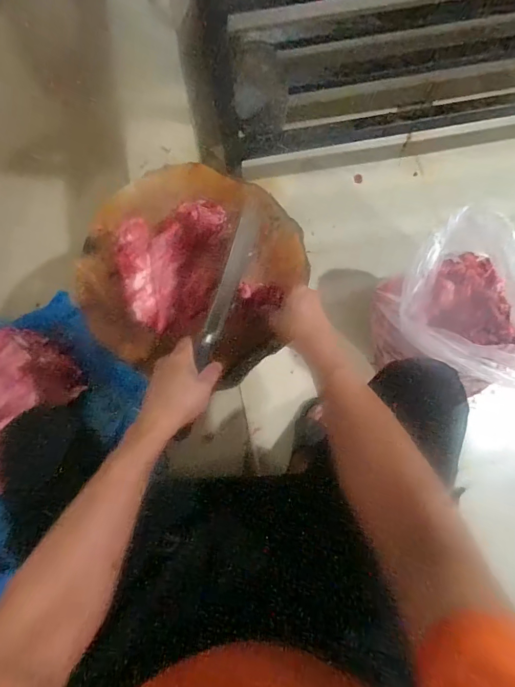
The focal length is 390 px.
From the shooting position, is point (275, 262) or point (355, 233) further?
point (355, 233)

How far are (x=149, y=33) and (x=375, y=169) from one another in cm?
68.4

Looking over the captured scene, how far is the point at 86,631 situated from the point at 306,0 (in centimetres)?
136.5

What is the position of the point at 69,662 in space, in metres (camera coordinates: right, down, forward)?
(-0.169, 0.287, 0.352)

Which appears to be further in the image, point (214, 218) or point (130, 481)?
point (214, 218)

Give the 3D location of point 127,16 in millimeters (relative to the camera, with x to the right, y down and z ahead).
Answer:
(-333, -837, 1001)

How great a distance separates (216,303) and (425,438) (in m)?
0.320

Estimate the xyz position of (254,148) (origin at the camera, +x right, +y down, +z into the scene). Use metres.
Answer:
(-0.007, -0.472, 0.948)

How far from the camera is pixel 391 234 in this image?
37.62 inches

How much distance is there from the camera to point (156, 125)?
2.643ft

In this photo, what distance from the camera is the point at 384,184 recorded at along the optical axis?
963 mm

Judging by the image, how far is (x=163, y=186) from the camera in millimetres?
697

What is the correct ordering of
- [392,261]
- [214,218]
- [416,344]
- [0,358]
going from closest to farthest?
[214,218] < [416,344] < [0,358] < [392,261]

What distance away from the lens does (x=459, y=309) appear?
80.5 cm

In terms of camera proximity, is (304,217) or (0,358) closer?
(0,358)

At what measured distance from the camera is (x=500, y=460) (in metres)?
1.077

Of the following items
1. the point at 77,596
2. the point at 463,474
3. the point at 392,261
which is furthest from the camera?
the point at 463,474

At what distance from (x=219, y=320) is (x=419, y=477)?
0.318 meters

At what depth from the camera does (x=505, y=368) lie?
2.215ft

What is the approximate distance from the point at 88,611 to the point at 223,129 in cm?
94.5

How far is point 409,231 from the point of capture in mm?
936

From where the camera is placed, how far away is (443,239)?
721 mm

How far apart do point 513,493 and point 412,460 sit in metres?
0.852
